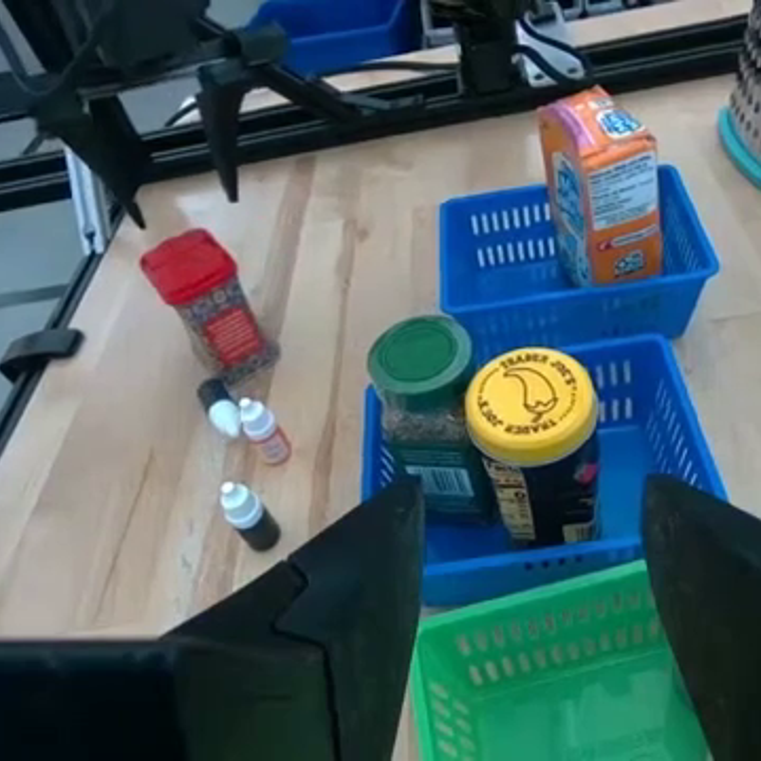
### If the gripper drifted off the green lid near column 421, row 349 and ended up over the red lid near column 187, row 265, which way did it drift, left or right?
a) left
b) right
a

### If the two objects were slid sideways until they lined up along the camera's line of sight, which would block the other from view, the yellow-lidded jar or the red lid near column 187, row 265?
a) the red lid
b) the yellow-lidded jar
b

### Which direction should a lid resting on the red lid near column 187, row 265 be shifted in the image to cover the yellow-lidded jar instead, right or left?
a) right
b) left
a

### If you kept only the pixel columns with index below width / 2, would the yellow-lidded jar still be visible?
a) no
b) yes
a

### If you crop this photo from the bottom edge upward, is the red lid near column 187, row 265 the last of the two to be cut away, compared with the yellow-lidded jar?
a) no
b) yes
b

